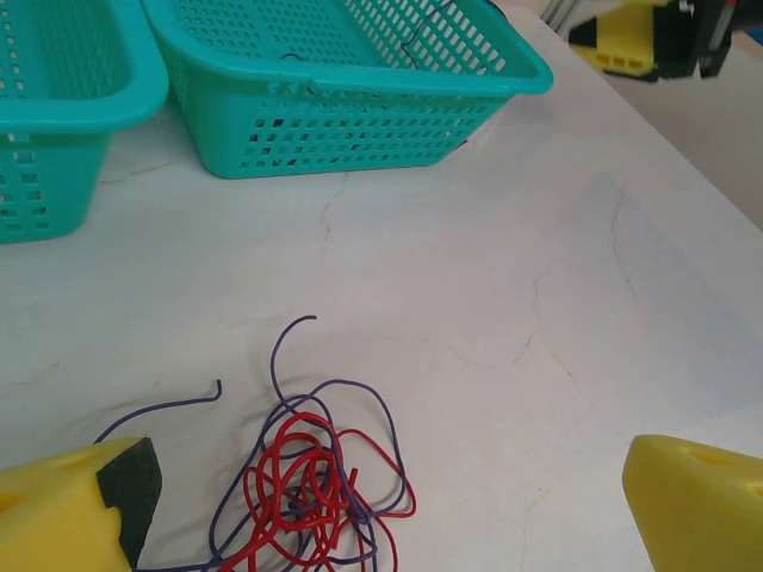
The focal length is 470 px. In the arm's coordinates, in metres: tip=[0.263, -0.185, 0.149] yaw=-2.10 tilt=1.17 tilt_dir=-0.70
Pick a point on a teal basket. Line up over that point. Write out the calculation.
Teal basket: at (290, 86)
Where the gripper would land: (279, 557)
Error right in the picture ~ -0.036 m, after correcting for the viewing angle (in raw pixels, the point is right of the landing spot)
Error up in the picture ~ 0.185 m
Picture right, in the arm's axes = (cos(yaw), sin(yaw)) = (cos(-2.10), sin(-2.10)) = (-0.505, -0.863)
Picture up, in the arm's axes = (-sin(yaw), cos(yaw)) = (0.863, -0.505)
Move = error right * picture right + error up * picture up = -0.036 * (-0.505, -0.863) + 0.185 * (0.863, -0.505) = (0.178, -0.062) m
Target = tip + move = (0.263, -0.185) + (0.178, -0.062) = (0.441, -0.247) m
Length of the move = sqrt(0.178**2 + (-0.062)**2) = 0.188 m
Lined up before moving (within 0.02 m)? 0.188 >= 0.02, so no
